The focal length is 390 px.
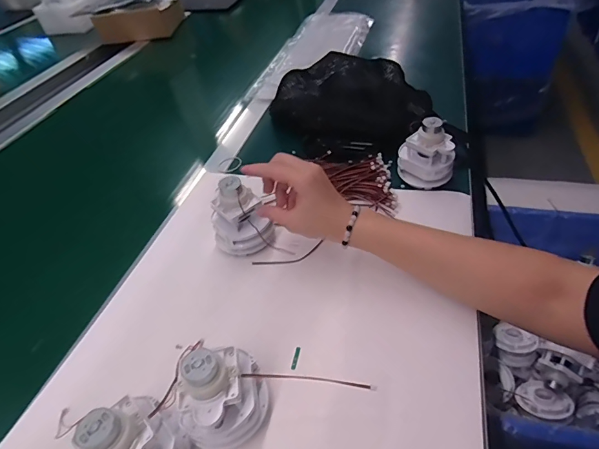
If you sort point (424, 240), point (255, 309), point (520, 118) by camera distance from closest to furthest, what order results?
1. point (424, 240)
2. point (255, 309)
3. point (520, 118)

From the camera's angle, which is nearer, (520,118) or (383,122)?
(383,122)

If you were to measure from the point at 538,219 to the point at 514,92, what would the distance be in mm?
1232

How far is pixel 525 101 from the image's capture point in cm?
168.0

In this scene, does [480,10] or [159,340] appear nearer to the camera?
[159,340]

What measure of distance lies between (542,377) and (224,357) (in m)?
0.519

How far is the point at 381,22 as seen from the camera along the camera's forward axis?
40.97 inches

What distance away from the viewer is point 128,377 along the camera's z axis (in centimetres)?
36.6

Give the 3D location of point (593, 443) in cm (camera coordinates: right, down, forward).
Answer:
(33.8, 25.2, 43.0)

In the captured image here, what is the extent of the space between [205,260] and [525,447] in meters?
0.454

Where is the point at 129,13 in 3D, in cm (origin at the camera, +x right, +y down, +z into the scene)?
(-42.9, -53.6, 101.3)

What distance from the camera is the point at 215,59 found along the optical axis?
1.327m

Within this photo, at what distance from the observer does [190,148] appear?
1.511 m

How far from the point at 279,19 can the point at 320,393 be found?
170.0 centimetres

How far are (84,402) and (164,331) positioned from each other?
86 mm

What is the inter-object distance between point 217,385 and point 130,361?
144 millimetres

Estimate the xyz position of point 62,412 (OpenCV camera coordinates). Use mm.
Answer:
(-201, 161, 345)

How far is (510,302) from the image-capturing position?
32.4 cm

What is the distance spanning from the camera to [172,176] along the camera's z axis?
1.539 m

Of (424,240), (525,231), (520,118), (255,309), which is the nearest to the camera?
(424,240)

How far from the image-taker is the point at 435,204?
0.501 metres

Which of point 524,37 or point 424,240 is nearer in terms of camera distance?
point 424,240

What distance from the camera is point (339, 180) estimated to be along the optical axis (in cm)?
51.9
